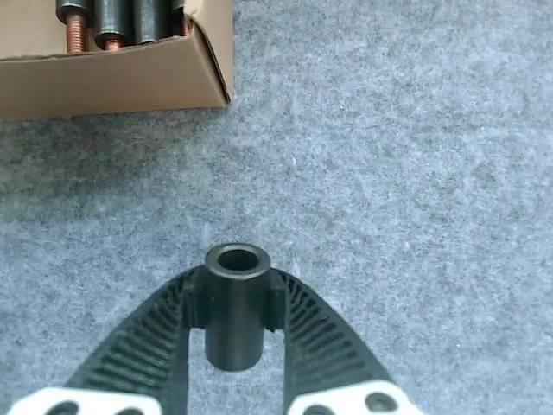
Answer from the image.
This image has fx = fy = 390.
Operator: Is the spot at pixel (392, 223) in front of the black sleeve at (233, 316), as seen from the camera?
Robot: No
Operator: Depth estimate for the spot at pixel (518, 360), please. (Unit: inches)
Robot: Looks like 6.3 inches.
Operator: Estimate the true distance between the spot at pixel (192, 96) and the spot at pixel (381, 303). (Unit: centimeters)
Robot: It comes to 12.5 centimeters.
